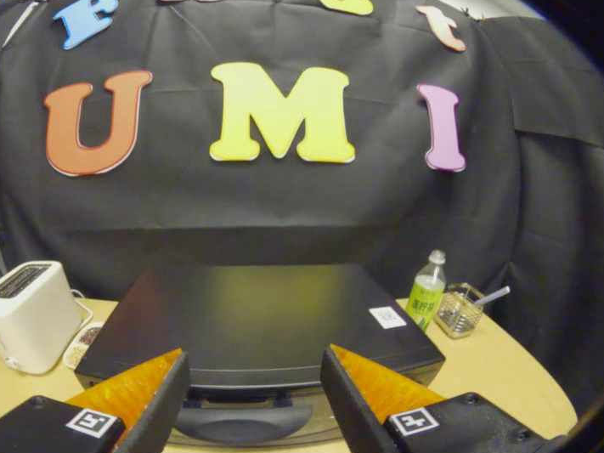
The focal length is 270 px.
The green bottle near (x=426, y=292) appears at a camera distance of 17.0 in.
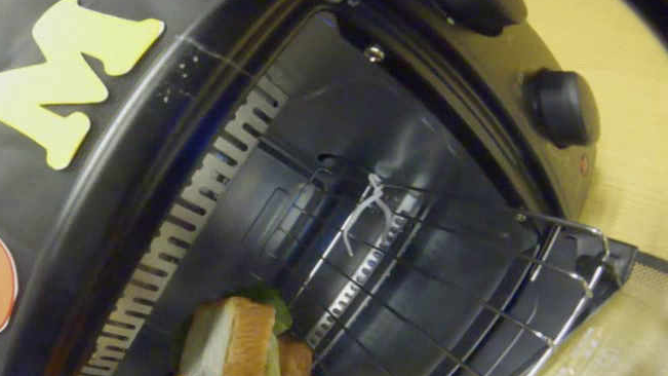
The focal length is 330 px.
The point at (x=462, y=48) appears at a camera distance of 3.5 in.
